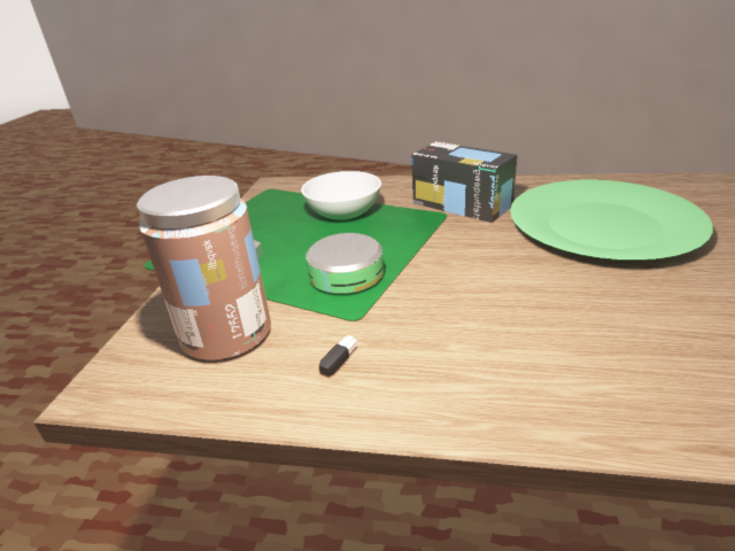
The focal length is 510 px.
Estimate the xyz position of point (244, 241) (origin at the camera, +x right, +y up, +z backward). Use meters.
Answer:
(-0.106, 0.029, -0.439)

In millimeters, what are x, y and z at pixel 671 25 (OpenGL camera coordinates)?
(1368, 1125, -2300)

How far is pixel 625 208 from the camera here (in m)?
0.67

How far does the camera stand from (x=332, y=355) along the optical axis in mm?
450

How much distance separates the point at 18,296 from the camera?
224.4 centimetres

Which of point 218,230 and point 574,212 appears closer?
point 218,230

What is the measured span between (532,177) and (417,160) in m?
0.21

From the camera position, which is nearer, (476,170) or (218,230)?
(218,230)

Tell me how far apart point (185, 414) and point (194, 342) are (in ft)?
0.22

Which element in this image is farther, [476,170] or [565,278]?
[476,170]

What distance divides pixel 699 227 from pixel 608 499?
34.97 inches

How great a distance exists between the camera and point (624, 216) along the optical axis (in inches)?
25.78

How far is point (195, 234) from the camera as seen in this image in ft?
1.33

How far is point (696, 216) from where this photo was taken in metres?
0.61

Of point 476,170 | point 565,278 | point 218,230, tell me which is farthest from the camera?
point 476,170

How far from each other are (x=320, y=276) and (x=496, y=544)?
92.4 centimetres

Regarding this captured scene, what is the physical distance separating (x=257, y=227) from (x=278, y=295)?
0.18 meters

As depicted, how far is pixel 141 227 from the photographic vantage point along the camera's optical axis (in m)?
0.42

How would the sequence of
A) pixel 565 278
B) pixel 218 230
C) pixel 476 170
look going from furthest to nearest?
pixel 476 170 → pixel 565 278 → pixel 218 230

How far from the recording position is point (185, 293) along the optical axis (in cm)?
43.1

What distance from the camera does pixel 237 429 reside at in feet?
1.32

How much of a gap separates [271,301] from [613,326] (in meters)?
0.34

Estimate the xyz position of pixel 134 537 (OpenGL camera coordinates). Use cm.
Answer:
(-56.1, -63.3, -123.1)
